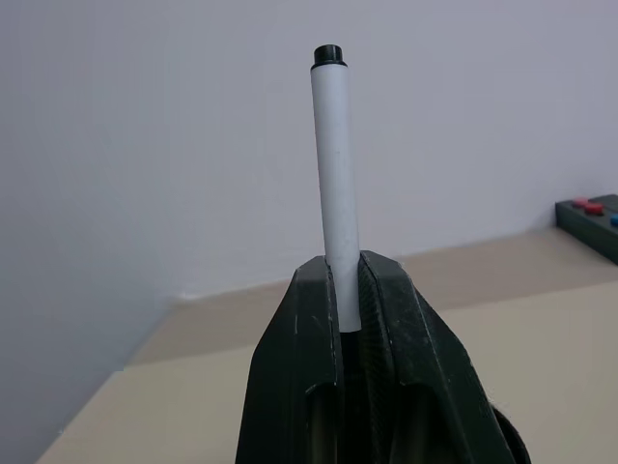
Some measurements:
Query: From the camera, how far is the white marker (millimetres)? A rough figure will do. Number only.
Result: 92
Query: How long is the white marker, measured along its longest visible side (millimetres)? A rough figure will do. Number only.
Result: 71
